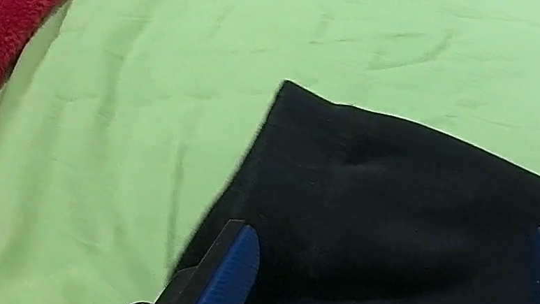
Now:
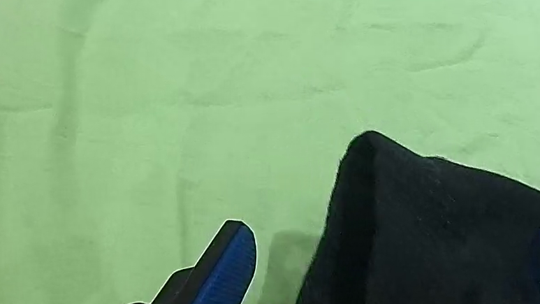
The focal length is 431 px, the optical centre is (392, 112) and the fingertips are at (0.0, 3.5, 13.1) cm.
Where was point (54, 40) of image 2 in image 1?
[102, 58]
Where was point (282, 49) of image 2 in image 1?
[266, 59]
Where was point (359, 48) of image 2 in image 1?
[328, 55]
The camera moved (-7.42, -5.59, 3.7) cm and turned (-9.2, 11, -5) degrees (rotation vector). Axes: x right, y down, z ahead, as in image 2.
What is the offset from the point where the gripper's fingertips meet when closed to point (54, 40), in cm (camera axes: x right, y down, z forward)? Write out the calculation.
Same point in image 1: (102, 58)
Lens distortion: too large to triangulate
Depth ≈ 15.3 cm
Right of the camera ≈ -15.7 cm
Down from the camera ≈ -3.3 cm
Offset = (right, down, depth) − fingertips = (-15.7, -3.3, 15.3) − (0.0, 3.5, 13.1) = (-15.7, -6.8, 2.2) cm
Would closing now pinch that exact spot? no
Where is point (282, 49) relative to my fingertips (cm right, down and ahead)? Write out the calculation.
Same point in image 1: (266, 59)
Lens distortion: small
With the camera's turn undone = (266, 59) rotated by (9.2, -11, 5) degrees = (172, -37)
Disparity in x = 172 − 282 = -110 px
Pixels from centre = 172 − 392 = -220 px
Depth = (focal length × move right − pixels from centre × move ahead) ÷ disparity = (431 × (-7.42) − (-220) × 3.7) ÷ (-110) = (-3198.02 − (-814)) ÷ (-110) = -2384.02 ÷ (-110) = 21.7 cm
Right of the camera ≈ -5.7 cm
Down from the camera ≈ -3.3 cm
Offset = (right, down, depth) − fingertips = (-5.7, -3.3, 21.7) − (0.0, 3.5, 13.1) = (-5.7, -6.8, 8.6) cm
Would closing now pinch that exact spot? no
